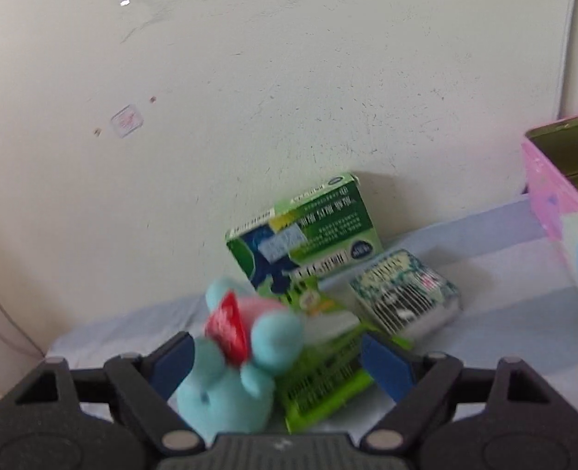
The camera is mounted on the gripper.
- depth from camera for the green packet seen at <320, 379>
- 6.6in
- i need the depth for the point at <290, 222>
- 10.6in
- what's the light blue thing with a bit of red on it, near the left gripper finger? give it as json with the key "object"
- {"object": "plush toy"}
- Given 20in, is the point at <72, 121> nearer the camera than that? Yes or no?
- yes
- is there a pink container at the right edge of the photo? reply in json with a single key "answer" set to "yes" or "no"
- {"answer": "yes"}
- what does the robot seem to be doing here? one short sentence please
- it seems to be reaching toward a small pile of things on a table, maybe to pick one up.
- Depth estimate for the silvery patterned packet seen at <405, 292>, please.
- 7.5in
